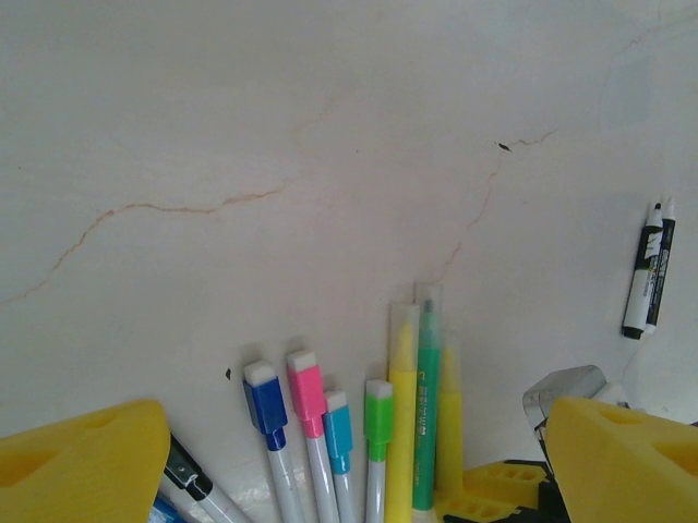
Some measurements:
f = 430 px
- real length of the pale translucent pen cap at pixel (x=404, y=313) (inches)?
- 1.4 in.
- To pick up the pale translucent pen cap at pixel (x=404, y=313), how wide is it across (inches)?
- 0.6 in.
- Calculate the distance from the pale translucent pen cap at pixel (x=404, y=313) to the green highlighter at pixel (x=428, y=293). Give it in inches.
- 0.8 in.
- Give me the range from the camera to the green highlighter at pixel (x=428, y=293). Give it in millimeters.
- 250 mm.
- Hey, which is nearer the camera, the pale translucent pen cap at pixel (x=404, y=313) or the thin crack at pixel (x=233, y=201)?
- The thin crack.
